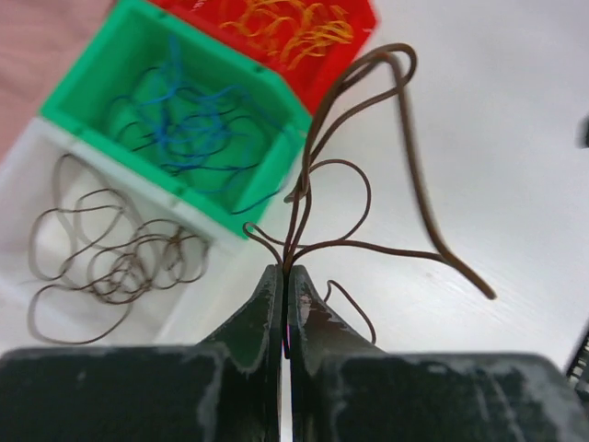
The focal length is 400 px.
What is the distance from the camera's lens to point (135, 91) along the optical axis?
371 mm

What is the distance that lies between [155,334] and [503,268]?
0.33 meters

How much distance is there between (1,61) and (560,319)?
1.852ft

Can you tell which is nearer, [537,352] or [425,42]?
[537,352]

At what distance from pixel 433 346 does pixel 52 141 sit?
1.188 ft

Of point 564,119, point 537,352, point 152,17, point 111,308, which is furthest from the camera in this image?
point 564,119

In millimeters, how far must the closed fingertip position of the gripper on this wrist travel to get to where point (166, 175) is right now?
176

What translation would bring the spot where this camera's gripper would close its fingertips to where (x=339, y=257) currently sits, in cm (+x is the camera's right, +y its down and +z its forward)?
(4.4, 1.4, 21.8)

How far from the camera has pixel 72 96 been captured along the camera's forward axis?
302 mm

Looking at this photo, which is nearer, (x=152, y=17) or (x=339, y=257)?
(x=152, y=17)

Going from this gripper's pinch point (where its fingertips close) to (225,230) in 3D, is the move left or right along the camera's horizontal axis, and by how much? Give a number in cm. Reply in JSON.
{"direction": "left", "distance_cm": 5.2}

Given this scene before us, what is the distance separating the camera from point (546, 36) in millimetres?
413

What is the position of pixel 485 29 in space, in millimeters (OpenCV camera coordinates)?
(198, -198, 411)

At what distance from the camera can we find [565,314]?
0.37 meters

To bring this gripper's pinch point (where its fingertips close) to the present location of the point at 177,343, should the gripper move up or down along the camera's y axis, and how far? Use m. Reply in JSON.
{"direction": "down", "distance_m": 0.078}

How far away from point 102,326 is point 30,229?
0.12 meters

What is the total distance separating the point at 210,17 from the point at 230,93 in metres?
0.09

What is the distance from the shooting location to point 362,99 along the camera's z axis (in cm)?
39.2

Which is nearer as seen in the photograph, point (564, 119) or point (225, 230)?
point (225, 230)

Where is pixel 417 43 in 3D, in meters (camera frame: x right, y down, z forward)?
(0.125, -0.180, 0.404)

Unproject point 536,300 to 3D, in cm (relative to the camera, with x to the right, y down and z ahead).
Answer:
(22.7, 7.5, 37.2)

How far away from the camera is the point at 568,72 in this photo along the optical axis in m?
0.41

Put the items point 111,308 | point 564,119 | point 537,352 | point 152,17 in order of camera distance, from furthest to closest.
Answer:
point 564,119 → point 537,352 → point 111,308 → point 152,17

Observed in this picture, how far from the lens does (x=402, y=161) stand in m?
0.38

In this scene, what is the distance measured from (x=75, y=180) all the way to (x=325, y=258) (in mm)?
236

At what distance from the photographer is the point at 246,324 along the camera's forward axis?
89mm

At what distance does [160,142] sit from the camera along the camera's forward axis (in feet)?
1.15
